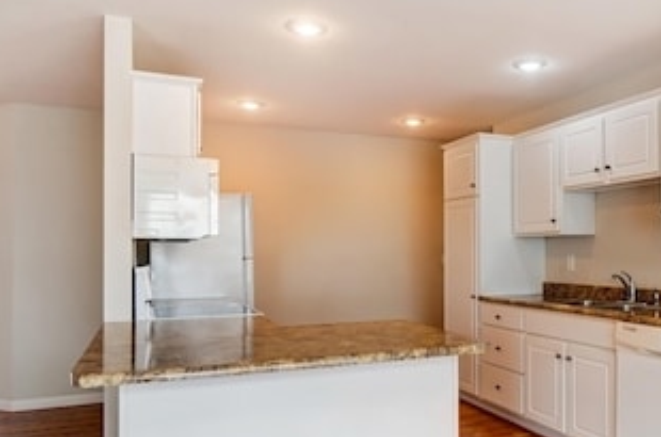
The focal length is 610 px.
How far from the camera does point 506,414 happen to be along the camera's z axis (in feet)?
13.7

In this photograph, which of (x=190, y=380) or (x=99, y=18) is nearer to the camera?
(x=190, y=380)

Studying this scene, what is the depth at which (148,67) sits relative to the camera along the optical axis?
4108 mm

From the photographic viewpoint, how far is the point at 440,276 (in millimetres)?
6099

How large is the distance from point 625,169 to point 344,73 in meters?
1.85

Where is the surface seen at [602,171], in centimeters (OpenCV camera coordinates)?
(167, -29, 353)

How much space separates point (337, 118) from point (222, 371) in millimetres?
3619

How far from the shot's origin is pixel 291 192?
5750 millimetres

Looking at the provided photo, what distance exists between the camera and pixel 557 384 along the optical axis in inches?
136

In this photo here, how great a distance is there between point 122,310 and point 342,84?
2041 mm

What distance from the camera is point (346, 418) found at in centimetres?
225

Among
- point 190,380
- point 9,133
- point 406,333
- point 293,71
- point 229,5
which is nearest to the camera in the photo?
point 190,380

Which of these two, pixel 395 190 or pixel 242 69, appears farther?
pixel 395 190

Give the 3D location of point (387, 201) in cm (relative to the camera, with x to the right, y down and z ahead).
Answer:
(58, -16, 597)

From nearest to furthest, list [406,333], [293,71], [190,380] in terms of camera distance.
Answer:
[190,380]
[406,333]
[293,71]

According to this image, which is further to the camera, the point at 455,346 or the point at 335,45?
the point at 335,45

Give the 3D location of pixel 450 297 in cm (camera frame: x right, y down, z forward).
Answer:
(99, 65, 488)

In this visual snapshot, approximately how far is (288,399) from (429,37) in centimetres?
204

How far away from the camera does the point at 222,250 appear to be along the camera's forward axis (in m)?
4.44

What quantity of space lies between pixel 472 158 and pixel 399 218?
1.51 meters

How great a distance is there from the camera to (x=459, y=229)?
15.7 ft

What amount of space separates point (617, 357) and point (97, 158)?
4362 mm

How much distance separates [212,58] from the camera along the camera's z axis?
386cm
